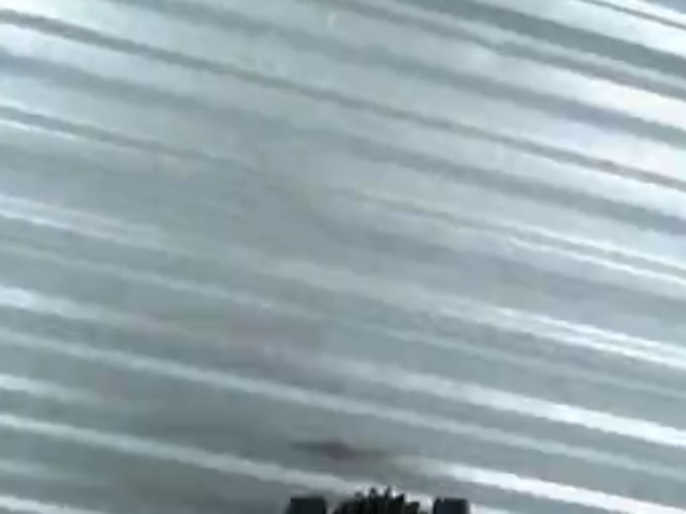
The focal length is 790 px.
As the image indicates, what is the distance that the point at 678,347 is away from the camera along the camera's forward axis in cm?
18.3

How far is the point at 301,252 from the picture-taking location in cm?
18.1

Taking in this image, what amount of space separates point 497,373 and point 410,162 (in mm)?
54

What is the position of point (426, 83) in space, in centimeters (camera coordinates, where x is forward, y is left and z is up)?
(17.6, -1.9, 3.9)

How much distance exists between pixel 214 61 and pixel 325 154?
31 mm

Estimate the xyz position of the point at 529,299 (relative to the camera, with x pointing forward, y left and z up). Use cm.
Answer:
(18.2, -4.4, -1.0)

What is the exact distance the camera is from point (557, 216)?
17.9cm

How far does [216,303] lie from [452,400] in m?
0.060

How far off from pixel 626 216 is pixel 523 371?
4.4 centimetres

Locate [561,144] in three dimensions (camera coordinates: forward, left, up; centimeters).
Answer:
(17.7, -5.0, 2.6)

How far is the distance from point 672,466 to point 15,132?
17.3 centimetres

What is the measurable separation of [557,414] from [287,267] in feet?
0.243

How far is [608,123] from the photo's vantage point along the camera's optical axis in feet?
0.578

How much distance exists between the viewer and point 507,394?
0.185 m

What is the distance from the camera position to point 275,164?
179 millimetres

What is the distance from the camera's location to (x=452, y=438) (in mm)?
186

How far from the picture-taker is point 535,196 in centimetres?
17.9

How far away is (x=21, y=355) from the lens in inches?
7.29
